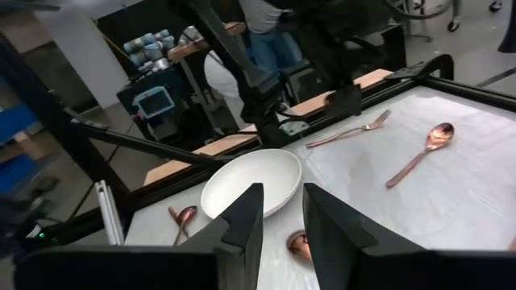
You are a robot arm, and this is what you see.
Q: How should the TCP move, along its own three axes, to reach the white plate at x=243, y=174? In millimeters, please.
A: Move the gripper 44 mm to the left, 188 mm down and 386 mm forward.
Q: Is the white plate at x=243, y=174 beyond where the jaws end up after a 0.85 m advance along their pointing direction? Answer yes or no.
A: No
